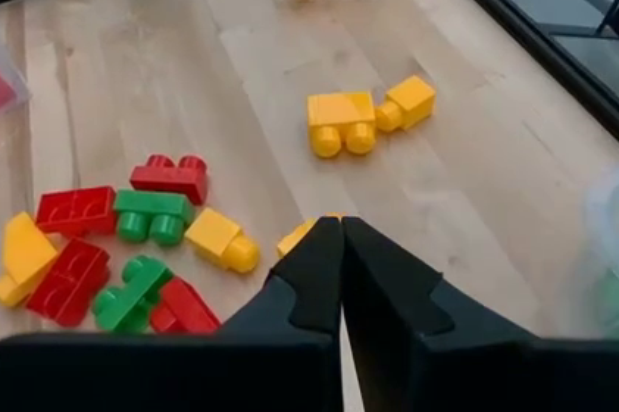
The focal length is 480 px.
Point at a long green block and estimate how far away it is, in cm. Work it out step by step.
Location: (156, 212)
Edge pixels: (118, 214), (190, 221)
Size in pixels = √((190 - 118)² + (221 - 214)²) = 72 px
True size ≈ 6.2 cm
Depth = focal length · true size / size in pixels = 480 · 6.2 / 72 = 41.3 cm
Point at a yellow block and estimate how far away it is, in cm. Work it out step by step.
Location: (408, 105)
Edge pixels: (376, 122), (433, 88)
Size in pixels = √((433 - 376)² + (122 - 88)²) = 66 px
True size ≈ 6.4 cm
Depth = focal length · true size / size in pixels = 480 · 6.4 / 66 = 46.5 cm
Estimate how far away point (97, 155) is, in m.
0.489
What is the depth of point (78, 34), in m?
0.607
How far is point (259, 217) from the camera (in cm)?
42.9
